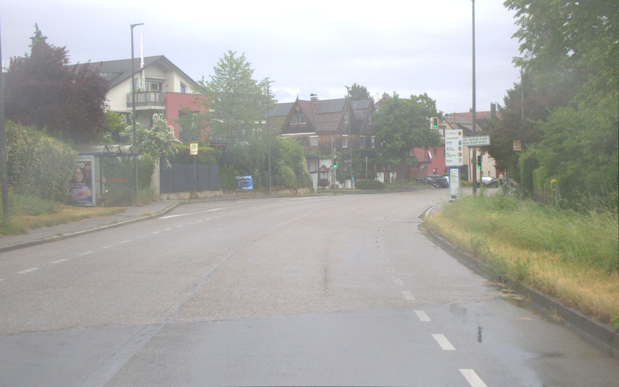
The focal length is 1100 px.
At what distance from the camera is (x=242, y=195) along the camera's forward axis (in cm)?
6851

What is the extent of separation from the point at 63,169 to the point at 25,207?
34.2 ft

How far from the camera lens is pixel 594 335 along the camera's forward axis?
431 inches

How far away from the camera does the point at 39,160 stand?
38.6 metres

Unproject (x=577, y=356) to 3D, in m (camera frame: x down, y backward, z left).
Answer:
(1.46, -9.74, -2.38)

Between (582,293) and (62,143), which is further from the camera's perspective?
(62,143)

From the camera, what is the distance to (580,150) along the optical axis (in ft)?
116

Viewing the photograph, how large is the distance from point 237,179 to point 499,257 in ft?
189

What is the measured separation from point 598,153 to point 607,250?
21.2 meters

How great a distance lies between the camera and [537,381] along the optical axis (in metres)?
8.48

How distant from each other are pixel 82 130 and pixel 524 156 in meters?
28.4

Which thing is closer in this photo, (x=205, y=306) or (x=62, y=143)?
(x=205, y=306)

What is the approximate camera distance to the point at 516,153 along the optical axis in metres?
65.6

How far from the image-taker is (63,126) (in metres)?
44.9

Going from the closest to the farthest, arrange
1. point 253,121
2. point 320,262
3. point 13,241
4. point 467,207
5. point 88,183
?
point 320,262, point 13,241, point 467,207, point 88,183, point 253,121

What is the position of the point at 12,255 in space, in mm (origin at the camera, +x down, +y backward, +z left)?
(1170, -19587, 5239)

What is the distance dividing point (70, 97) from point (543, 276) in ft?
110

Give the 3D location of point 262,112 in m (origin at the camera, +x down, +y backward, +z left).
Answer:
(-5.54, -79.38, 3.23)

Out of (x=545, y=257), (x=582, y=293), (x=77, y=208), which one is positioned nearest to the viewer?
(x=582, y=293)

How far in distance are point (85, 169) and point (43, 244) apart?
21968 mm

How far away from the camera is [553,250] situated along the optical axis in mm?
18367

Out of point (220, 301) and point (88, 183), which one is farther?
point (88, 183)

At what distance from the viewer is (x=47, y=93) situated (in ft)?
144
